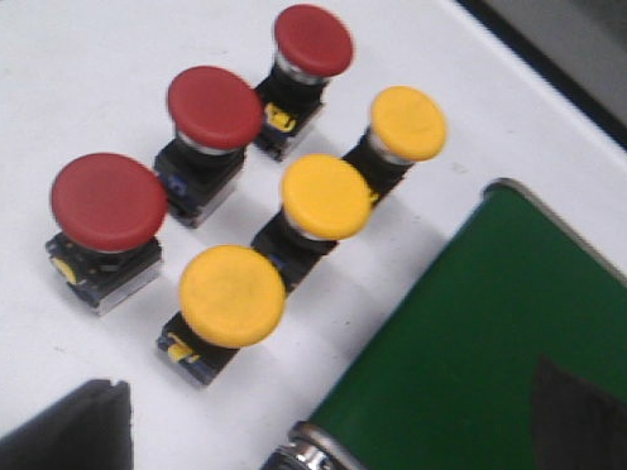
When shrinking the frame from the right edge only, which survives the crop longest, the red cap near (314, 41) or the red button near (109, 198)?
the red button
Is it false or true that the yellow button near (233, 289) lies on the side of the red button near (109, 198) opposite the right?
false
